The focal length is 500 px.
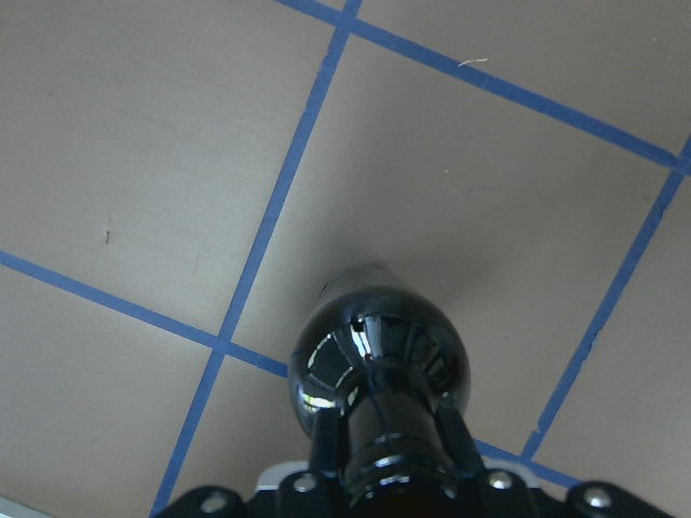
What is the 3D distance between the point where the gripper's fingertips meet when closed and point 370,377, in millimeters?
21

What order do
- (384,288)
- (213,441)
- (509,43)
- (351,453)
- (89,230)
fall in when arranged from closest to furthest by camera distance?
(351,453), (384,288), (509,43), (89,230), (213,441)

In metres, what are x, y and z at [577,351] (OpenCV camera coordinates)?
(0.162, 0.067, 0.357)

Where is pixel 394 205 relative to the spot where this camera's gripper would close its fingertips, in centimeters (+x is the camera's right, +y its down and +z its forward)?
(1.9, -9.5, 18.3)

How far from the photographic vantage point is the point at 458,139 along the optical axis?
33.4 centimetres

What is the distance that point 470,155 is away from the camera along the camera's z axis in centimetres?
33.5

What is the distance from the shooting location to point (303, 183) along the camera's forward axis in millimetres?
343

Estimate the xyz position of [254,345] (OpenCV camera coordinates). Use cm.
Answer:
(-7.0, 6.4, 36.6)

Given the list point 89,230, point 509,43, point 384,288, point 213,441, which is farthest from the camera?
point 213,441

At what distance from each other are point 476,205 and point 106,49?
0.270 m

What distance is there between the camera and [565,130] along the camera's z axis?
12.99 inches

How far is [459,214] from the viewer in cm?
34.3

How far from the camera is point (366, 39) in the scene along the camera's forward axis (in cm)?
32.5

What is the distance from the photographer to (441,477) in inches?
4.38

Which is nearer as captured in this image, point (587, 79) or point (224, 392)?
point (587, 79)

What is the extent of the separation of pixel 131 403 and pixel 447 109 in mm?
314

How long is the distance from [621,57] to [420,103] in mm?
131

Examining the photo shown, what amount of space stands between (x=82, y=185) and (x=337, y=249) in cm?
18.4

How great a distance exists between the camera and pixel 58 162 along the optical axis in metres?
0.347

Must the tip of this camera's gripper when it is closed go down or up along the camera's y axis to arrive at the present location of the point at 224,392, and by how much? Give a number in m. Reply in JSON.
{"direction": "down", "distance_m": 0.042}

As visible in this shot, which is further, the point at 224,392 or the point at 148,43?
the point at 224,392

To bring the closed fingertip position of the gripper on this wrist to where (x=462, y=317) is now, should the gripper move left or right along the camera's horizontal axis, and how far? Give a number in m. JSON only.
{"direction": "right", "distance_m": 0.068}

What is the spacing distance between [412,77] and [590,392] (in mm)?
256

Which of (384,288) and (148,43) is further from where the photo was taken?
(148,43)

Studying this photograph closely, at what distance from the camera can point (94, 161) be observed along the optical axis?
34.6 centimetres

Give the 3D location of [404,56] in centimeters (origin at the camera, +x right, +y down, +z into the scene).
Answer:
(3.5, -13.2, 32.6)

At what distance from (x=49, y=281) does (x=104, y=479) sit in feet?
0.532
